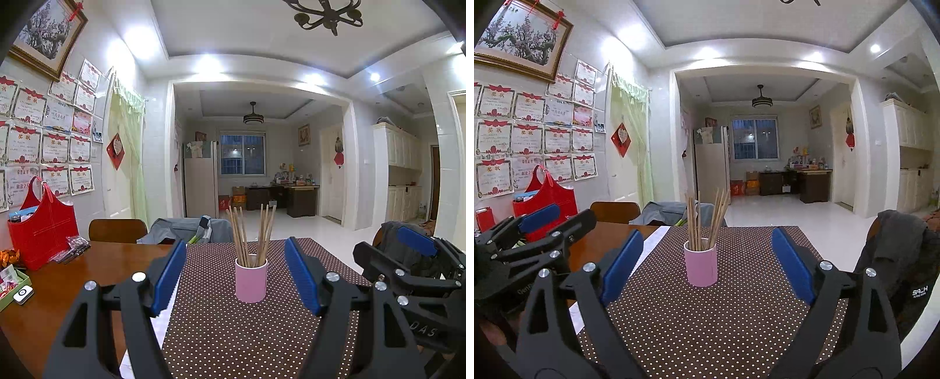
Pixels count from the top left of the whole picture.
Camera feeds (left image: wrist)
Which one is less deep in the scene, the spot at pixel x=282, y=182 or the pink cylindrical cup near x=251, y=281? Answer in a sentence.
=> In this photo, of the spot at pixel x=282, y=182 and the pink cylindrical cup near x=251, y=281, the one closer to the camera is the pink cylindrical cup near x=251, y=281.
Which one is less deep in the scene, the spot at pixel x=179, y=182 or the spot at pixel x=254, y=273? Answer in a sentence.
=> In this photo, of the spot at pixel x=179, y=182 and the spot at pixel x=254, y=273, the one closer to the camera is the spot at pixel x=254, y=273.
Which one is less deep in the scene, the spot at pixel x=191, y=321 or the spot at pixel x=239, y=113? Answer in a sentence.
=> In this photo, of the spot at pixel x=191, y=321 and the spot at pixel x=239, y=113, the one closer to the camera is the spot at pixel x=191, y=321.
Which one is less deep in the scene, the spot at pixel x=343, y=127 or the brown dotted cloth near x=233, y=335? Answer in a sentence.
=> In this photo, of the spot at pixel x=343, y=127 and the brown dotted cloth near x=233, y=335, the one closer to the camera is the brown dotted cloth near x=233, y=335.
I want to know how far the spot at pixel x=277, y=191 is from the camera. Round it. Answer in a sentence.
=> Judging by eye, the spot at pixel x=277, y=191 is 15 feet from the camera.
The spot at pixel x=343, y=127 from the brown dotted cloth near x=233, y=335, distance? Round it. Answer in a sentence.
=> The distance from the spot at pixel x=343, y=127 to the brown dotted cloth near x=233, y=335 is 11 feet.
